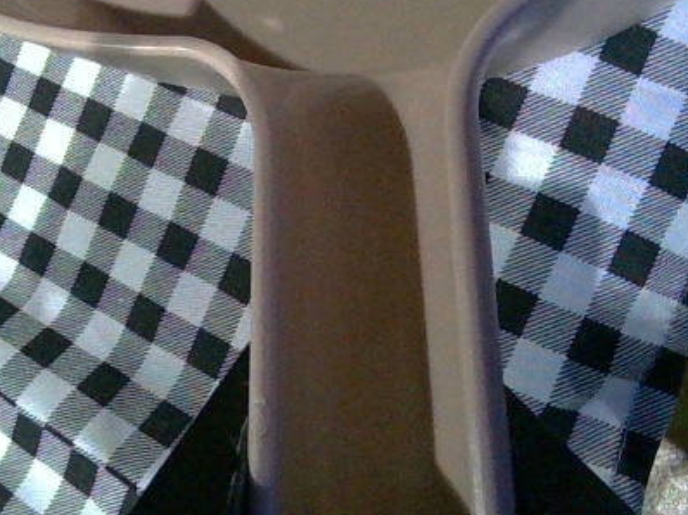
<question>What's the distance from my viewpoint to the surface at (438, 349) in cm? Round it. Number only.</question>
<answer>8</answer>
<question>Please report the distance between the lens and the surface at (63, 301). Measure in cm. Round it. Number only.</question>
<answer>19</answer>
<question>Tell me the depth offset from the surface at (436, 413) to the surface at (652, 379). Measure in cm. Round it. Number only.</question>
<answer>8</answer>
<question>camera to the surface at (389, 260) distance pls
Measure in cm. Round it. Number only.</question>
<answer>9</answer>
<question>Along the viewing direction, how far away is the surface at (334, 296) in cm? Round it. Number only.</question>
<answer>9</answer>
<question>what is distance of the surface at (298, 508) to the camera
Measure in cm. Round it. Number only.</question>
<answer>8</answer>
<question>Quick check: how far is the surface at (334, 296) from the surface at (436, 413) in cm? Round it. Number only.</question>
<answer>2</answer>
